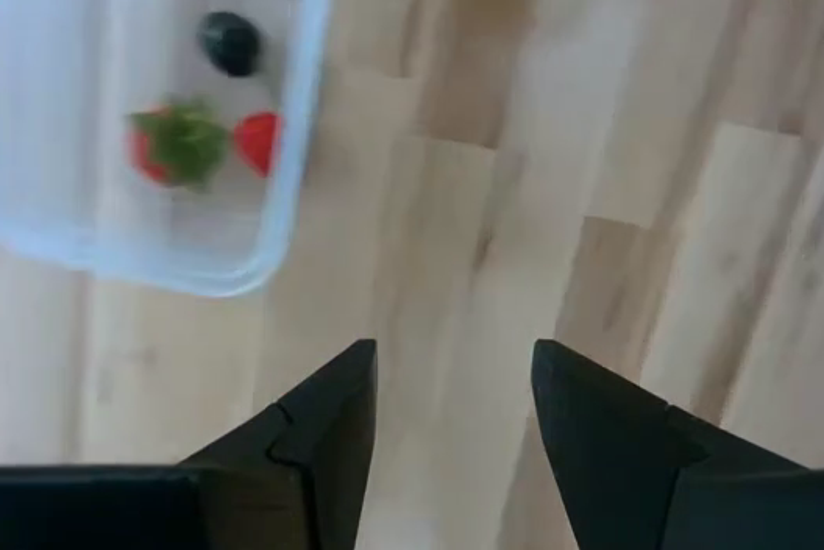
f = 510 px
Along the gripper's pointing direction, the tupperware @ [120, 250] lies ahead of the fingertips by 130 millimetres.
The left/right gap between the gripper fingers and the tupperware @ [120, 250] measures 151 millimetres left.
